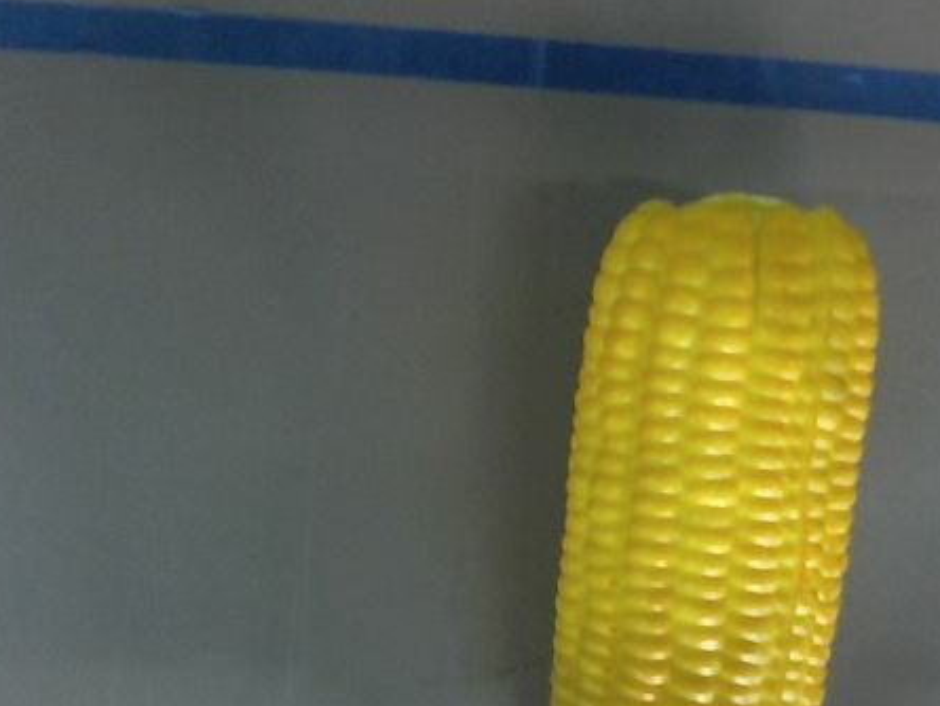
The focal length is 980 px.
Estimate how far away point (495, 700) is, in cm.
20.1
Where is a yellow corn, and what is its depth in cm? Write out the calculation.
Pixel: (725, 385)
Edges: (563, 562), (840, 593)
Size in pixels = √((840 - 563)² + (593 - 562)²) = 279 px
True size ≈ 4.7 cm
Distance from the camera = focal length · true size / size in pixels = 980 · 4.7 / 279 = 16.5 cm
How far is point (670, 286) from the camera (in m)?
0.157
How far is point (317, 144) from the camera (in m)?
0.193
